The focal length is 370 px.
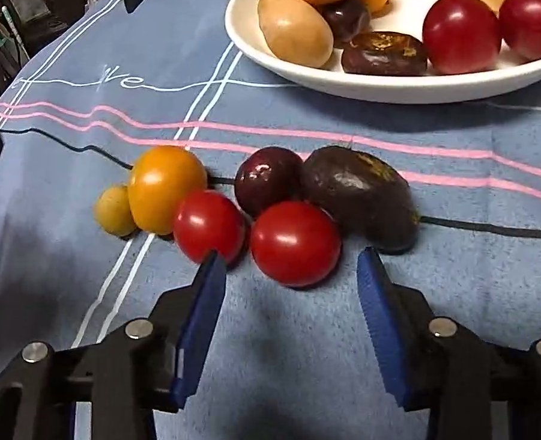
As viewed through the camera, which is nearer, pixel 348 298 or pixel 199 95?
pixel 348 298

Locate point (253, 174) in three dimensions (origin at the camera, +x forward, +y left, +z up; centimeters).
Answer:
(14.5, 0.7, 1.8)

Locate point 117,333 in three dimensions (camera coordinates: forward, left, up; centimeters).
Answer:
(7.6, 3.5, -2.7)

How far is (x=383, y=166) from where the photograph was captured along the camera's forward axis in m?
0.12

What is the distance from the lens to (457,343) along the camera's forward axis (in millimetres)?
69

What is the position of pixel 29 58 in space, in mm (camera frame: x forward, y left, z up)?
(1470, 1264, 769)

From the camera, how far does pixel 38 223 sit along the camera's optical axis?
214mm

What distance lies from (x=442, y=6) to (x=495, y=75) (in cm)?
5.0

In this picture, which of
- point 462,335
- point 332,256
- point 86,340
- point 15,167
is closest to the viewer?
point 462,335

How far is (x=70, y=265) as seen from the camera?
188 millimetres

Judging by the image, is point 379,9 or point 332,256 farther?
point 379,9

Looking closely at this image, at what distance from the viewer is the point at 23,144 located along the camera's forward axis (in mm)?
282

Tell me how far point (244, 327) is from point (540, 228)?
0.12 metres

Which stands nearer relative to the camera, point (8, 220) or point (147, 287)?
point (147, 287)

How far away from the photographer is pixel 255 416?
0.12 m

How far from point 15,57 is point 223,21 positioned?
191.2 centimetres

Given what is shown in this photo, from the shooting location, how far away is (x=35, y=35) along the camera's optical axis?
133.8 centimetres

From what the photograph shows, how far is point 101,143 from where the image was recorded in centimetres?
22.6

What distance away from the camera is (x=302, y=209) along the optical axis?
12.9 cm

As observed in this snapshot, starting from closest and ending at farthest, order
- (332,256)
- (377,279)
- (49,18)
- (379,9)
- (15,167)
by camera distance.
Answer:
(377,279)
(332,256)
(379,9)
(15,167)
(49,18)

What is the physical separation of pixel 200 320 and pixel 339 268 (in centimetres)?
6.6

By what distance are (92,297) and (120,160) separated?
91 millimetres

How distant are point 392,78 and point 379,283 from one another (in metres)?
0.08
